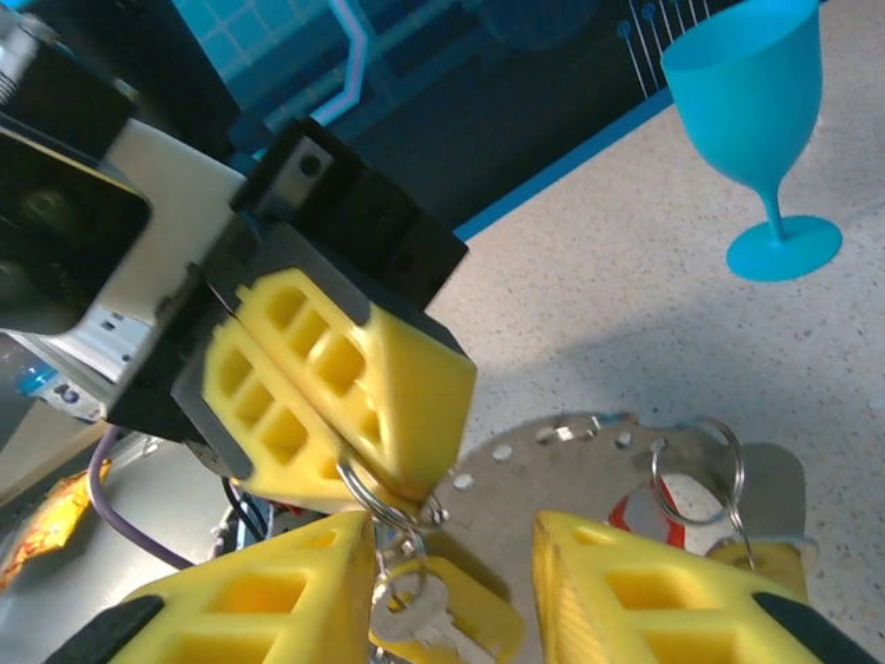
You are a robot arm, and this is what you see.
If the photo were rotated 360 degrees, which side would the round metal tag located at [593, 464] end up on, right or left?
a. left b. right
b.
In a horizontally flipped copy of this image, which side of the yellow-headed key located at [436, 616] would the round metal tag located at [593, 464] be on, right or left?
a. left b. right
a.
Using the usual image convention with the origin at the top-left corner, which has a greater row index: the yellow-headed key located at [436, 616] or the round metal tag located at [593, 464]?
a. the yellow-headed key b. the round metal tag
a.
